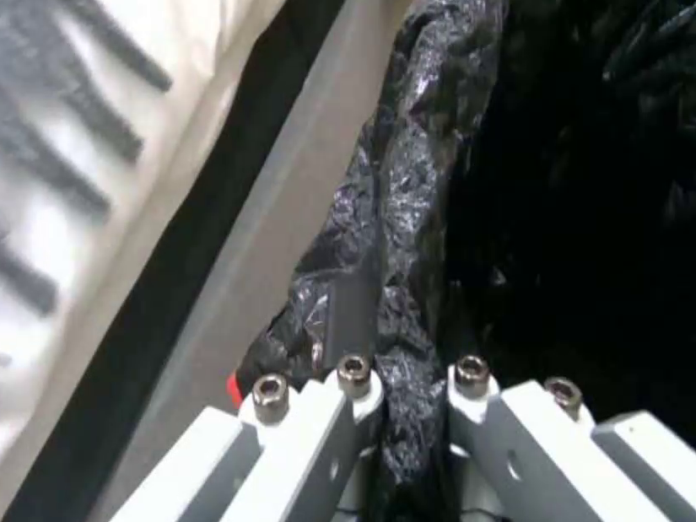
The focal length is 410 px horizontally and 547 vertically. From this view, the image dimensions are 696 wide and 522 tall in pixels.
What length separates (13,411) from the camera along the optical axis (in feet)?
0.780

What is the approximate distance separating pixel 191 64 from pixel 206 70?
2.3cm

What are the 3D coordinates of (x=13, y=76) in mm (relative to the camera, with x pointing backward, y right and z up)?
(-241, -195, 81)

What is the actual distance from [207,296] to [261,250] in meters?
0.081

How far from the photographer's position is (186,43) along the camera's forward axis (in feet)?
1.129

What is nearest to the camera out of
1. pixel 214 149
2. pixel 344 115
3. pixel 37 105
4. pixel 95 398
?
pixel 37 105

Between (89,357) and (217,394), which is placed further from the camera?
(217,394)

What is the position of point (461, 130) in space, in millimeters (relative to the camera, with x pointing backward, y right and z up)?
(-125, 35, 30)

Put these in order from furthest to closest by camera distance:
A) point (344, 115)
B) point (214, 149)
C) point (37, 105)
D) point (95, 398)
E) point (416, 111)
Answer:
point (344, 115) > point (214, 149) > point (95, 398) > point (37, 105) > point (416, 111)

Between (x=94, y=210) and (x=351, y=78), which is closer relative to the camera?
(x=94, y=210)

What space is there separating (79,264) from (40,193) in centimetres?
3.8

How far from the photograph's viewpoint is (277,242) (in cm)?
51.5

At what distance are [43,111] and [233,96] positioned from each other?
20.8cm

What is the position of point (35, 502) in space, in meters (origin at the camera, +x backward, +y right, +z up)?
(-0.278, -0.214, -0.124)

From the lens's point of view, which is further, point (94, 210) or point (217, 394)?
point (217, 394)

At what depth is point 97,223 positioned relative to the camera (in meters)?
0.273

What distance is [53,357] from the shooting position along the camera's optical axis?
25.9cm

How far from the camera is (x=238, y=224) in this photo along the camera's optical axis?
47.9 cm

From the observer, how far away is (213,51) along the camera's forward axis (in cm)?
37.9

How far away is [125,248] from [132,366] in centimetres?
8.7

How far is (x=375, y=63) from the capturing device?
0.791 m

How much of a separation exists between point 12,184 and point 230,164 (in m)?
0.238

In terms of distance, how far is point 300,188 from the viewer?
0.544m
